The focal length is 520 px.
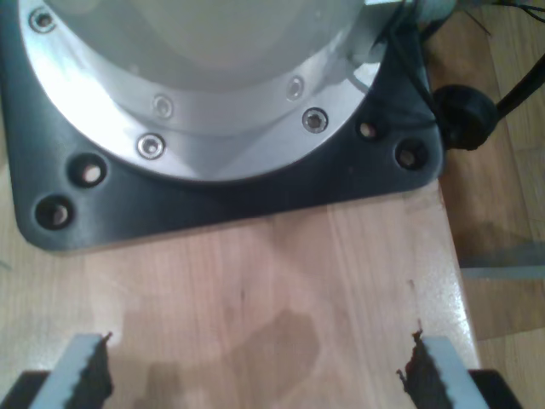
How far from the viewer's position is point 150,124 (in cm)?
12.9

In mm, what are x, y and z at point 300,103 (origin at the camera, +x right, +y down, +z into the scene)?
(6, -25, 122)

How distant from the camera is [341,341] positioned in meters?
0.180

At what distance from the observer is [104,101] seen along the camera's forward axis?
0.420 ft

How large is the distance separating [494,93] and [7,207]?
3.368 ft

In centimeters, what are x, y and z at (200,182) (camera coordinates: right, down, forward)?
(-2.3, -0.8, 16.2)

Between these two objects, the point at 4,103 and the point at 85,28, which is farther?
the point at 4,103

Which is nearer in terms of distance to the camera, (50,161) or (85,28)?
(85,28)

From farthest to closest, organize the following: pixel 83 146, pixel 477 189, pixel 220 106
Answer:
1. pixel 477 189
2. pixel 83 146
3. pixel 220 106

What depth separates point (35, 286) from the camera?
0.172m

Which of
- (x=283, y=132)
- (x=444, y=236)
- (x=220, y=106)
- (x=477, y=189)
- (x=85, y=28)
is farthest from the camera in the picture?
(x=477, y=189)

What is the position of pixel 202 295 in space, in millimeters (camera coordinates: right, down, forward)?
(-24, 30, 177)

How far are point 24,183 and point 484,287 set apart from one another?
93.9cm

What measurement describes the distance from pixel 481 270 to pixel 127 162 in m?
0.553

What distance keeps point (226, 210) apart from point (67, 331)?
6.6 cm

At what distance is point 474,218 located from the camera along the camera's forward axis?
38.89 inches

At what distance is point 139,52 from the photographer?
86 mm

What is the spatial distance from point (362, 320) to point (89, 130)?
0.359 feet

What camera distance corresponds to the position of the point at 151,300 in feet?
0.575

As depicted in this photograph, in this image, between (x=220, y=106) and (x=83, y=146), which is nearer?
(x=220, y=106)

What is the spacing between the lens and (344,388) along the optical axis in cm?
17.8

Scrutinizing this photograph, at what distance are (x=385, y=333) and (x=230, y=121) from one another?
0.100 m

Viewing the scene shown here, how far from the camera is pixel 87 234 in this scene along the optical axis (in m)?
0.170
